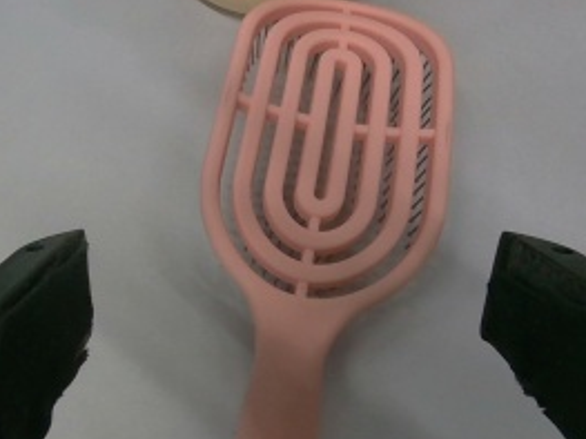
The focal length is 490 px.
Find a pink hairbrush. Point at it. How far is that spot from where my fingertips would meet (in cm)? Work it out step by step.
Where the fingertips would meet: pixel (276, 259), depth ≈ 11.2 cm
Pink hairbrush: pixel (326, 172), depth ≈ 15.1 cm
Ahead = object depth - fingertip depth = 15.1 - 11.2 = 3.9 cm
Right of the fingertips ≈ 1.9 cm
Down from the fingertips ≈ -2.5 cm
Total distance = sqrt(ahead^2 + right^2 + down^2) = sqrt(3.9^2 + 1.9^2 + (-2.5)^2) = 5.0 cm
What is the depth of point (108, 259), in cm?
17.3
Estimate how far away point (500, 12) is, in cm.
20.6
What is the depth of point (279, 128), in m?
0.149
